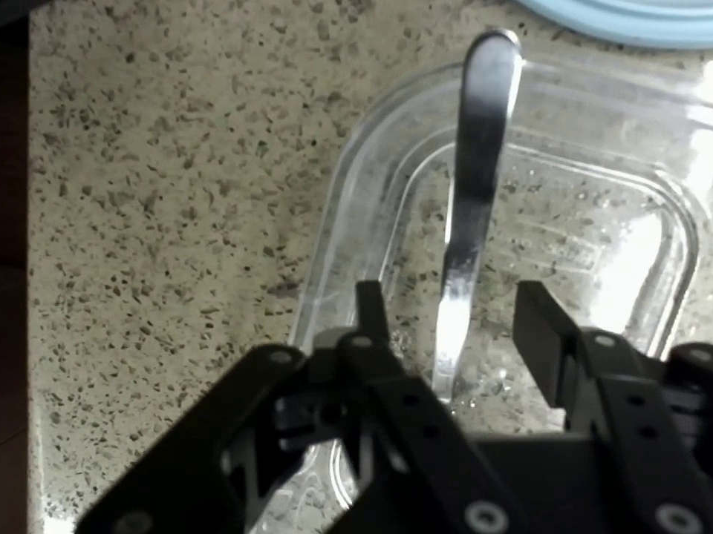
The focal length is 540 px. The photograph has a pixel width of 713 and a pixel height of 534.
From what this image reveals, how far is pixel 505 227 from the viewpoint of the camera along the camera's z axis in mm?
194

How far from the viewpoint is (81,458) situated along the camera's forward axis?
245 millimetres

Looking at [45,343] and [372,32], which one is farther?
[45,343]

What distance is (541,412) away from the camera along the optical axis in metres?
0.201

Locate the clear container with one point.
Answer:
(364, 193)

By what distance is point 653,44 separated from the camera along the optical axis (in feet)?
0.568

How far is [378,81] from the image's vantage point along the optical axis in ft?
0.642

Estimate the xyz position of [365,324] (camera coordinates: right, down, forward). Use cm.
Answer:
(0.2, 1.5, 14.2)

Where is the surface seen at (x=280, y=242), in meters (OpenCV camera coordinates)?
(-0.030, -0.010, 0.212)

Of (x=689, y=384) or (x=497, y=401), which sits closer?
(x=689, y=384)

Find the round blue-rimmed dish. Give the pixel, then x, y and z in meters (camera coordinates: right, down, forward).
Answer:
[693,31], at (0.105, -0.074, 0.170)

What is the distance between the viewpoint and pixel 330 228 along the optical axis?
0.677 feet

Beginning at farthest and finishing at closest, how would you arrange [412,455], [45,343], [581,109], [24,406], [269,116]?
[24,406] > [45,343] > [269,116] > [581,109] > [412,455]

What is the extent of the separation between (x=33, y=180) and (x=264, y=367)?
172 mm

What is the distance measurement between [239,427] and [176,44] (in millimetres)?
166

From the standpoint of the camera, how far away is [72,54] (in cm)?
21.7

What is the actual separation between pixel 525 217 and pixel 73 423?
0.694ft

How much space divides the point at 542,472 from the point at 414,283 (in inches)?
4.64

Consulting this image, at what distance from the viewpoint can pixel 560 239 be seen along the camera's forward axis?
0.626 ft
